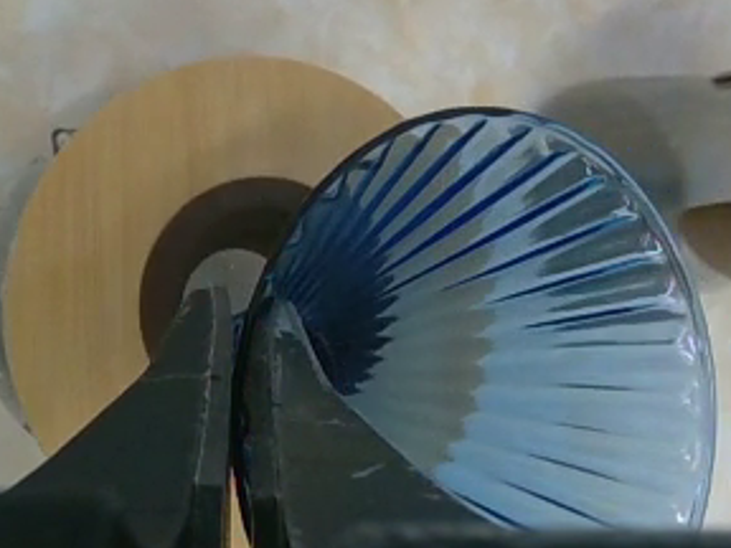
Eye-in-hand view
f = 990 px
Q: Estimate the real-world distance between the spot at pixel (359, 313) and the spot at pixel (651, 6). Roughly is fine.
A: 293 millimetres
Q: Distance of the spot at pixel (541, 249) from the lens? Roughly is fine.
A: 175 millimetres
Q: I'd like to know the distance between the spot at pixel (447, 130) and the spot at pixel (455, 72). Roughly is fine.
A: 230 millimetres
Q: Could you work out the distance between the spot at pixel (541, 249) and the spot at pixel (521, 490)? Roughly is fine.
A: 41 millimetres
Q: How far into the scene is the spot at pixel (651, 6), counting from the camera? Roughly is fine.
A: 420 millimetres
